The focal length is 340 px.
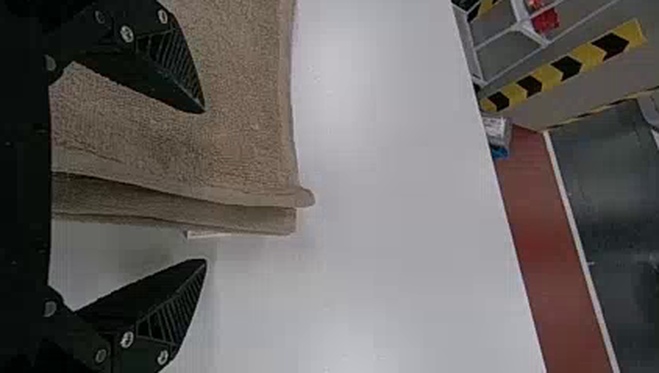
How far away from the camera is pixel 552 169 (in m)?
2.580

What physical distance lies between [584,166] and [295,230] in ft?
11.917

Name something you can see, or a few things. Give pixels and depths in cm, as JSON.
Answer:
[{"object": "towel", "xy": [233, 139], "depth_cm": 22.8}]

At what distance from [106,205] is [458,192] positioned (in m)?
0.312

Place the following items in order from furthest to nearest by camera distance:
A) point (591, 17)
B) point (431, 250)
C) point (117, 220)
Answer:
point (591, 17) → point (431, 250) → point (117, 220)

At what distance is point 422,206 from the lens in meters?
0.324

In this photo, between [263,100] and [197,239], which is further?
[263,100]

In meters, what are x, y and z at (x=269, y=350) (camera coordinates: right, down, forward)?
(-0.037, 0.101, 0.210)

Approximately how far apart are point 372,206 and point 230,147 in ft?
0.421

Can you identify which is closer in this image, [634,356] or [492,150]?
[492,150]

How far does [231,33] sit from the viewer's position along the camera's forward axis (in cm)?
24.8

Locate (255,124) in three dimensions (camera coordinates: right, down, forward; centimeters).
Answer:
(-5.2, -4.4, 23.8)

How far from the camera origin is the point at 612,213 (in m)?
3.071

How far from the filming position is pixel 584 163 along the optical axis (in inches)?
118.81

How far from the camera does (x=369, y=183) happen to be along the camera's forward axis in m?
0.295

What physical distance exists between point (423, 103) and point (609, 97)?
2.396m

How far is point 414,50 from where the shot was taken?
1.279 ft

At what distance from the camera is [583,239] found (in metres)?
2.548
